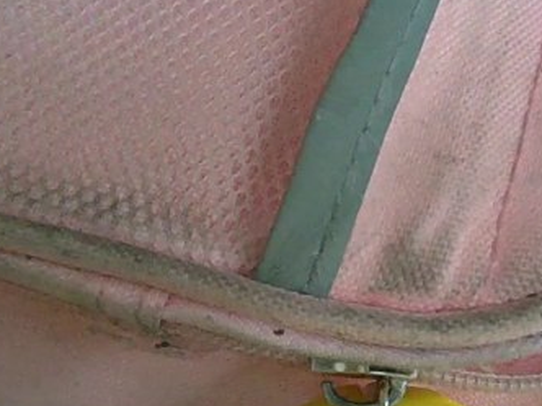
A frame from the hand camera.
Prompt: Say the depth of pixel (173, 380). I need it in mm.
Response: 94 mm

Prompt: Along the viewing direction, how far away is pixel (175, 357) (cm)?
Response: 9.3 cm

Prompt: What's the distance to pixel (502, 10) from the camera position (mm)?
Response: 89 mm

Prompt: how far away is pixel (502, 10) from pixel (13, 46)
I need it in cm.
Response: 6.5 cm

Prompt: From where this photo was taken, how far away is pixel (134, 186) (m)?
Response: 0.083 m

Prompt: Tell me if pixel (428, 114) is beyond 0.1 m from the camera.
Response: No

